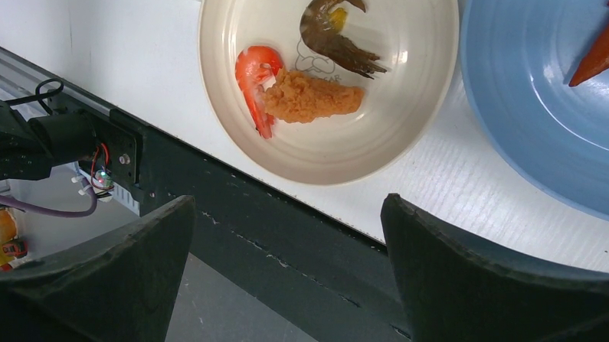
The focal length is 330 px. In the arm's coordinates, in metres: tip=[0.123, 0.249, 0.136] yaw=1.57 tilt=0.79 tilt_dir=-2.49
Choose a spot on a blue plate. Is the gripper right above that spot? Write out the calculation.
Blue plate: pixel (535, 20)
Where the gripper would land: (369, 149)
Offset right in the picture ≈ 0.086 m
Offset up in the picture ≈ 0.083 m
Picture right, in the arm's axes = (cos(yaw), sin(yaw)) = (cos(1.57), sin(1.57)) = (0.001, 1.000)
Picture up, in the arm's axes = (-sin(yaw), cos(yaw)) = (-1.000, 0.001)
Move = offset right × picture right + offset up × picture up = 0.086 × (0.001, 1.000) + 0.083 × (-1.000, 0.001) = (-0.083, 0.086) m
Goal = tip + move = (0.123, 0.249) + (-0.083, 0.086) = (0.040, 0.335) m
Length of the move = √((-0.083)² + 0.086²) = 0.120 m
Lined up (within 0.02 m)? 0.120 ≥ 0.02, so no
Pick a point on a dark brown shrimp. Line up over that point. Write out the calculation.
Dark brown shrimp: pixel (321, 21)
Where the gripper would land: (369, 149)
Offset right in the picture ≈ -0.041 m
Offset up in the picture ≈ 0.090 m
Picture right, in the arm's axes = (cos(yaw), sin(yaw)) = (cos(1.57), sin(1.57)) = (0.001, 1.000)
Picture up, in the arm's axes = (-sin(yaw), cos(yaw)) = (-1.000, 0.001)
Move = offset right × picture right + offset up × picture up = -0.041 × (0.001, 1.000) + 0.090 × (-1.000, 0.001) = (-0.090, -0.041) m
Goal = tip + move = (0.123, 0.249) + (-0.090, -0.041) = (0.033, 0.208) m
Length of the move = √((-0.090)² + (-0.041)²) = 0.099 m
Lined up already (within 0.02 m)? 0.099 ≥ 0.02, so no
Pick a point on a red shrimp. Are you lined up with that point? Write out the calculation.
Red shrimp: pixel (258, 64)
Where the gripper would land: (369, 149)
Offset right in the picture ≈ -0.096 m
Offset up in the picture ≈ 0.060 m
Picture right, in the arm's axes = (cos(yaw), sin(yaw)) = (cos(1.57), sin(1.57)) = (0.001, 1.000)
Picture up, in the arm's axes = (-sin(yaw), cos(yaw)) = (-1.000, 0.001)
Move = offset right × picture right + offset up × picture up = -0.096 × (0.001, 1.000) + 0.060 × (-1.000, 0.001) = (-0.060, -0.096) m
Goal = tip + move = (0.123, 0.249) + (-0.060, -0.096) = (0.063, 0.153) m
Length of the move = √((-0.060)² + (-0.096)²) = 0.113 m
Lined up (within 0.02 m)? 0.113 ≥ 0.02, so no
